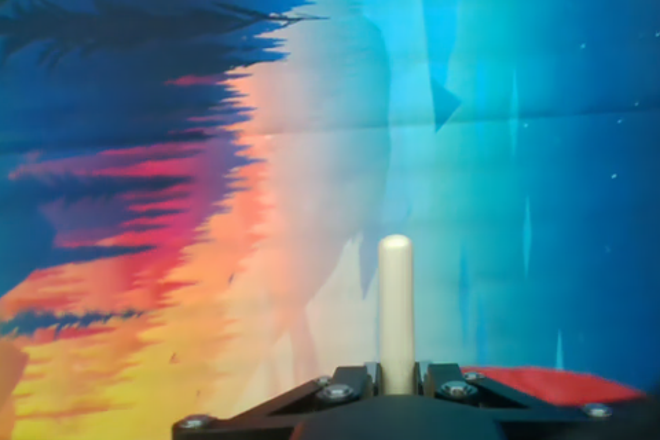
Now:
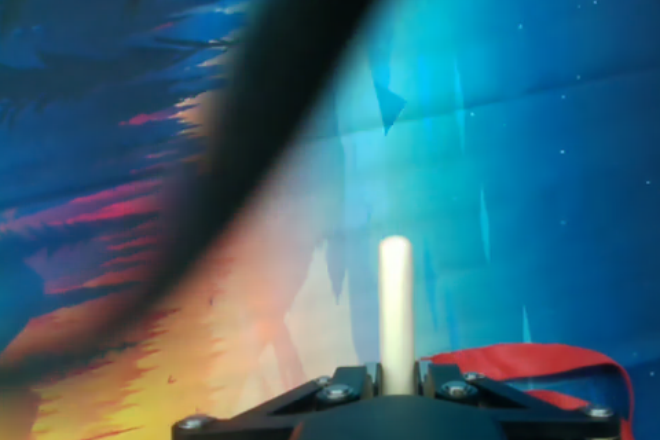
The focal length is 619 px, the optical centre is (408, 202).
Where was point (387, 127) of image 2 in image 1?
[438, 125]
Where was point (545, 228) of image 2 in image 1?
[586, 252]
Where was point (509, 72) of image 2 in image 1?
[567, 88]
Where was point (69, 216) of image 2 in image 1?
[96, 169]
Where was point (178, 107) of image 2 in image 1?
[227, 75]
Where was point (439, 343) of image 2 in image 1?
[466, 356]
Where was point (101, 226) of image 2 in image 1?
[127, 183]
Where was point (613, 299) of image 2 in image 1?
[650, 336]
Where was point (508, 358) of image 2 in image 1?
[537, 381]
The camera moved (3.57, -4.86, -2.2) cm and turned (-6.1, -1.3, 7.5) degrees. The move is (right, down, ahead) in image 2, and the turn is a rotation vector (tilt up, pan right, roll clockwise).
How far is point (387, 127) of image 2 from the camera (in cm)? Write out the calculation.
In image 1: (438, 125)
Lens distortion: small
With the camera's turn undone = (438, 125) rotated by (6.1, 1.3, -7.5) degrees = (438, 53)
Disparity in y = 53 - 127 = -74 px
Pixels from centre = 53 - 202 = -149 px
Depth = (focal length * move down - pixels from centre * move ahead) / disparity = (619 * (-4.86) - (-149) * (-2.2)) / (-74) = (-3008.34 - 327.8) / (-74) = -3336.14 / (-74) = 45.1 cm
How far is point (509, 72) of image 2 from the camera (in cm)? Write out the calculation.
In image 1: (567, 88)
Lens distortion: small
With the camera's turn undone = (567, 88) rotated by (6.1, 1.3, -7.5) degrees = (565, -4)
Disparity in y = -4 - 72 = -76 px
Pixels from centre = -4 - 202 = -206 px
Depth = (focal length * move down - pixels from centre * move ahead) / disparity = (619 * (-4.86) - (-206) * (-2.2)) / (-76) = (-3008.34 - 453.2) / (-76) = -3461.54 / (-76) = 45.5 cm
